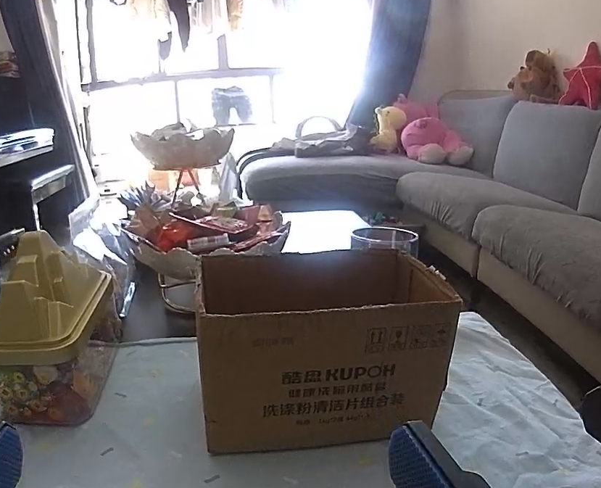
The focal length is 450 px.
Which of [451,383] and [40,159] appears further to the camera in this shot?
[40,159]

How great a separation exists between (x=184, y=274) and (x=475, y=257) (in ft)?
3.956

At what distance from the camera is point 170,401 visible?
45.7 centimetres

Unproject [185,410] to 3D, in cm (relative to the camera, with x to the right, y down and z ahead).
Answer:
(-12.0, 17.9, 44.4)

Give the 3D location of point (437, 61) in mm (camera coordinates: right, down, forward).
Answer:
(1035, -1316, 2940)

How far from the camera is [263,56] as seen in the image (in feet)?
13.188

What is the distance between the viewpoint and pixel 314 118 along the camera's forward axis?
12.801 ft

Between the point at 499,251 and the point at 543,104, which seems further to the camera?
the point at 543,104

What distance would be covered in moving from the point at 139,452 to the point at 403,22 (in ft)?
10.183

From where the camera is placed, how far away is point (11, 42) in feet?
7.306

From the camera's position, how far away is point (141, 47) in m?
3.731

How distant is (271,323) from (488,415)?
289 mm

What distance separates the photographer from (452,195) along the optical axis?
1.667 meters

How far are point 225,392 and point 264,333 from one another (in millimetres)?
64

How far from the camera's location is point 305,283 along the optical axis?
1.629 feet

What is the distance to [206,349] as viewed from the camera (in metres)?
0.342

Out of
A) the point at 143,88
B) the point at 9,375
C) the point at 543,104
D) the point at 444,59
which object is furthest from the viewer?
the point at 143,88

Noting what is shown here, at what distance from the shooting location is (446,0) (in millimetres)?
2798

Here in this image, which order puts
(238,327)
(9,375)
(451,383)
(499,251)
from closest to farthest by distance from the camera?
(238,327)
(9,375)
(451,383)
(499,251)

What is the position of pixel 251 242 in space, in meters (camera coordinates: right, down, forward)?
(-0.075, -0.002, 0.693)

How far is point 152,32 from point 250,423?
359.5 cm

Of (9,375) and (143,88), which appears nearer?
(9,375)

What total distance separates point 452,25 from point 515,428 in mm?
3153
